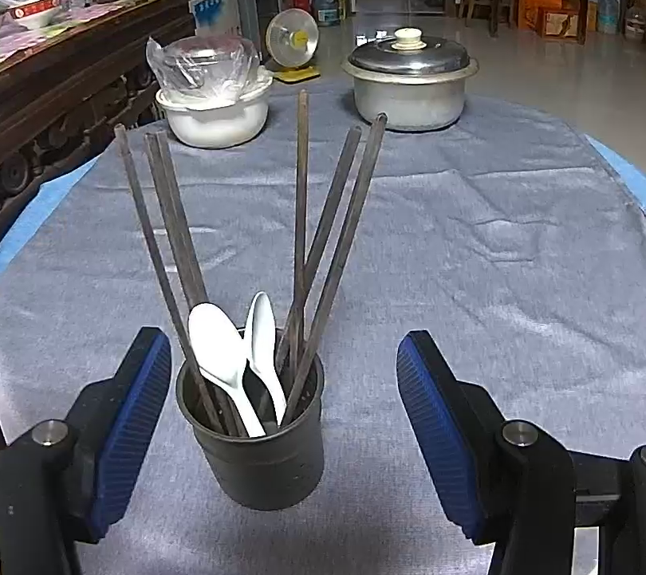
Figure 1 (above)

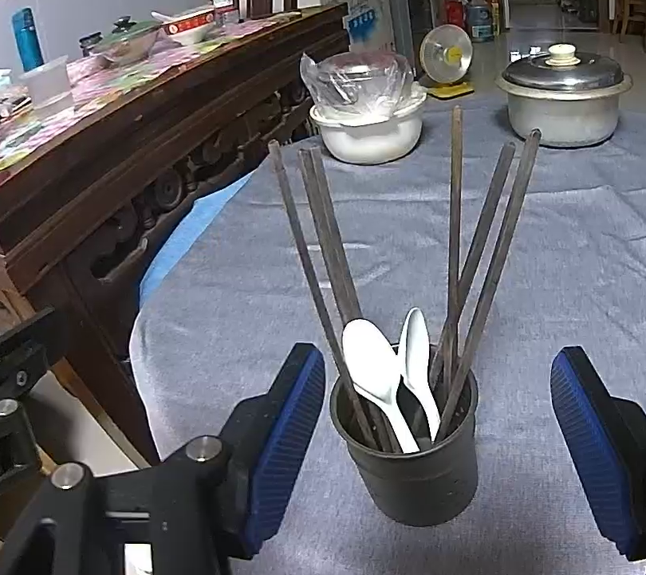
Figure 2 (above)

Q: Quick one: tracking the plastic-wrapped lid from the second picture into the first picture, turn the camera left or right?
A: Left.
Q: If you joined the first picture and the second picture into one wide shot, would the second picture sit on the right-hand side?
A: No.
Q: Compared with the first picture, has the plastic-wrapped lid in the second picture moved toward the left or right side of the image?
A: Right.
